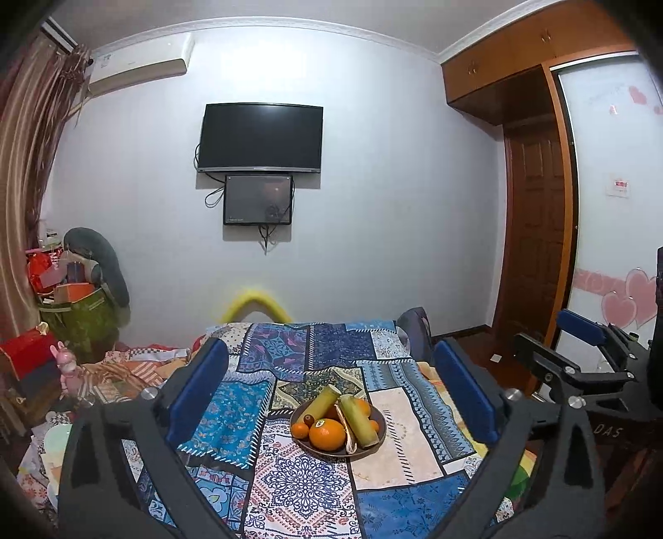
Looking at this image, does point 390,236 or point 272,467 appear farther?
point 390,236

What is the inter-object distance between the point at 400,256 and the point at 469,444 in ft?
4.757

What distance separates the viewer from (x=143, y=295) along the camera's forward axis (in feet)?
4.261

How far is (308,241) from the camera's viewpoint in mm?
1545

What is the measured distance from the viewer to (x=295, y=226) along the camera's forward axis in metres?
1.508

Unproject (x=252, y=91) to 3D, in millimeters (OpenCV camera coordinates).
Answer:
(-501, -1097, 1263)

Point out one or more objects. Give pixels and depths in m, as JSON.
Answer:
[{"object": "TV", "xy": [260, 139], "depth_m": 1.286}, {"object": "yellow foam arch", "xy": [253, 303], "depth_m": 1.496}, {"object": "patchwork bedspread", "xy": [290, 481], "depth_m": 0.304}]

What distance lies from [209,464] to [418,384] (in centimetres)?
53.6

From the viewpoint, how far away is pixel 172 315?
1.379 meters

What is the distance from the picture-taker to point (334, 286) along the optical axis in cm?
164.4

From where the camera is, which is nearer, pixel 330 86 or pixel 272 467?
pixel 272 467

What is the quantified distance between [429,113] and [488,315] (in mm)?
1903

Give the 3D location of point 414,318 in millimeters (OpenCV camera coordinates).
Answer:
(557, 345, 1638)

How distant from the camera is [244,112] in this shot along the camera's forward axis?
4.027 ft

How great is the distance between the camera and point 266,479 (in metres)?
0.298

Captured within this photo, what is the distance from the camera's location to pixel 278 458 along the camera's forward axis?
34.8 cm

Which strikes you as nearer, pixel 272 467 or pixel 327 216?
pixel 272 467

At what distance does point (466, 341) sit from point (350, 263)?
1.324 meters
